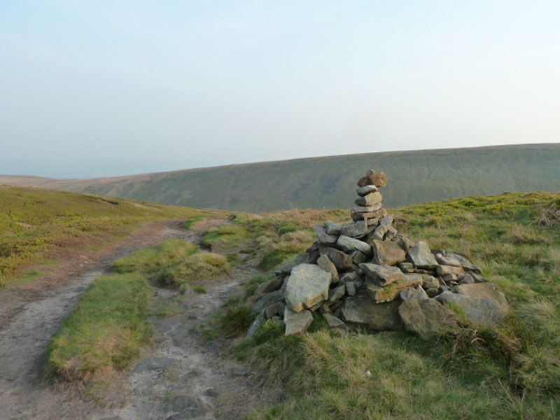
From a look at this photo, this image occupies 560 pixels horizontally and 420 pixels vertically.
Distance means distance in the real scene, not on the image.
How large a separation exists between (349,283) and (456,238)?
8.89 m

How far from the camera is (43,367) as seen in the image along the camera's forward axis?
6789 millimetres

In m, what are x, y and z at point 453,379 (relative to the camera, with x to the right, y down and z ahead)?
(3.20, 3.11, 5.54)

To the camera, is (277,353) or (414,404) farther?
(277,353)

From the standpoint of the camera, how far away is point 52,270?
46.2 feet

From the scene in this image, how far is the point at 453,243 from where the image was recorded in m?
12.9

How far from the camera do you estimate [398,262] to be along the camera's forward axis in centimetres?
854

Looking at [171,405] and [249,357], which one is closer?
[171,405]

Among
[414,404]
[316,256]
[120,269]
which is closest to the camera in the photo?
[414,404]

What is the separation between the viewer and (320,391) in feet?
17.7

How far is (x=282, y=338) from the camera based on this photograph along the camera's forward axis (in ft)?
23.1

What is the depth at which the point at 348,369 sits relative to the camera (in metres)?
5.68

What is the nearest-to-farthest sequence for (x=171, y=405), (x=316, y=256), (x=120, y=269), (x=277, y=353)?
(x=171, y=405)
(x=277, y=353)
(x=316, y=256)
(x=120, y=269)

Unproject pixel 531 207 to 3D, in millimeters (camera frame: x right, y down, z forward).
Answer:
(15469, -151, 18516)

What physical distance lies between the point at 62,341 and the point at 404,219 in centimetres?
1806

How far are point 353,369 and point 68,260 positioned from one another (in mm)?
16345

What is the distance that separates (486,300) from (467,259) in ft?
11.6

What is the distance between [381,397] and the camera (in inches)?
197

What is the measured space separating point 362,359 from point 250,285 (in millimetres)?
6630

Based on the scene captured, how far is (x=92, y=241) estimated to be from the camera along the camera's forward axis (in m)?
20.1

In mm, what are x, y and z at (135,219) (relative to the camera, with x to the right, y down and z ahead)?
(-15927, 1041, 33188)

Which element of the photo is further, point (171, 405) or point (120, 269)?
point (120, 269)

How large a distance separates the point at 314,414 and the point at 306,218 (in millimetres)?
22798
